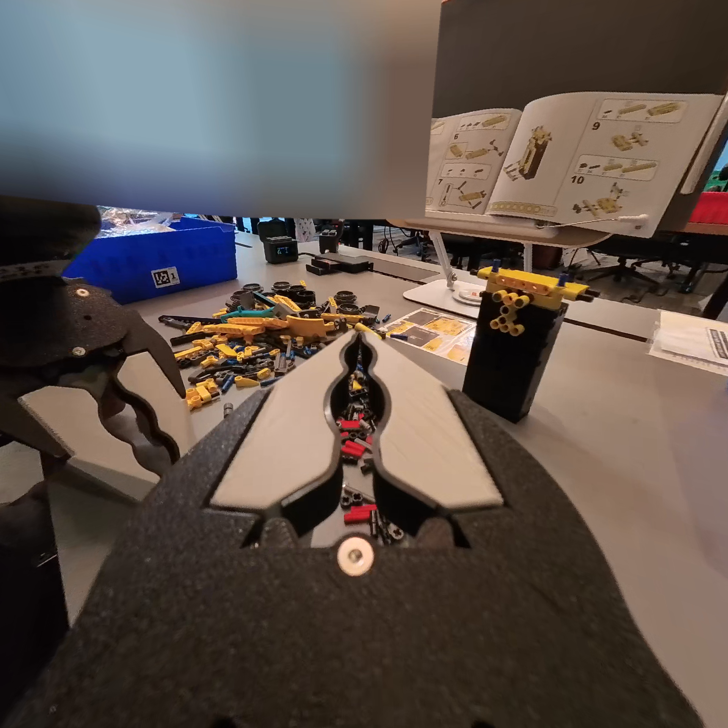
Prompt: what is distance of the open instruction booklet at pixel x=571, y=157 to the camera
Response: The distance from the camera to the open instruction booklet at pixel x=571, y=157 is 335 millimetres.

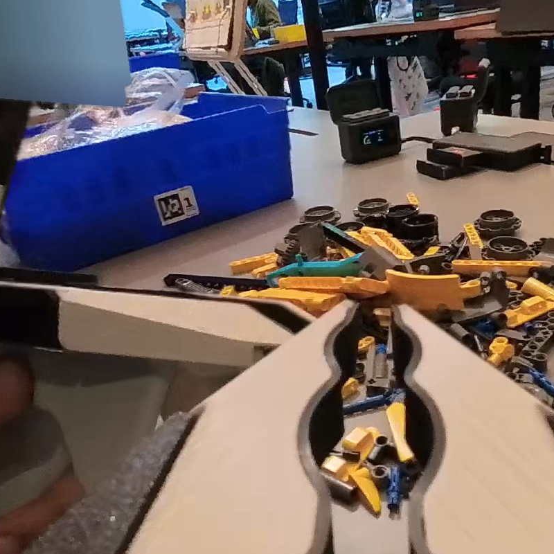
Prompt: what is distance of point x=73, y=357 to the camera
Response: The distance from the camera to point x=73, y=357 is 167 millimetres.

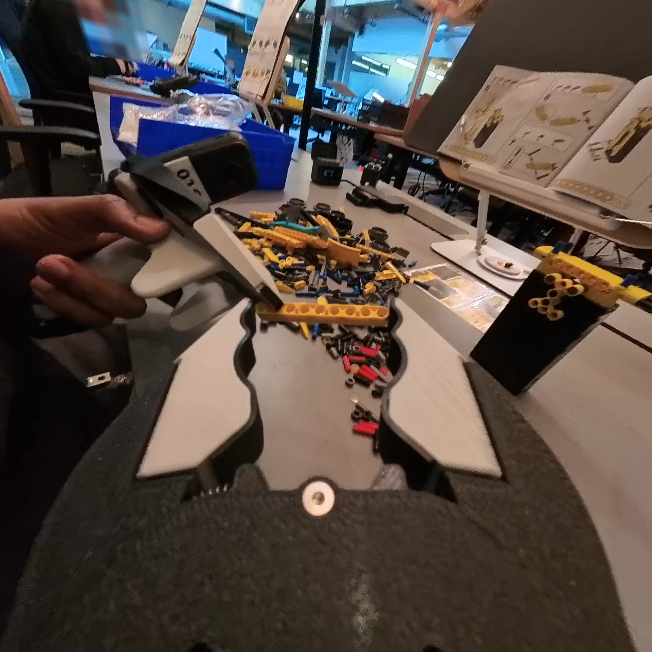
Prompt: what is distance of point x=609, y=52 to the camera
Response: The distance from the camera to point x=609, y=52 is 325 millimetres.

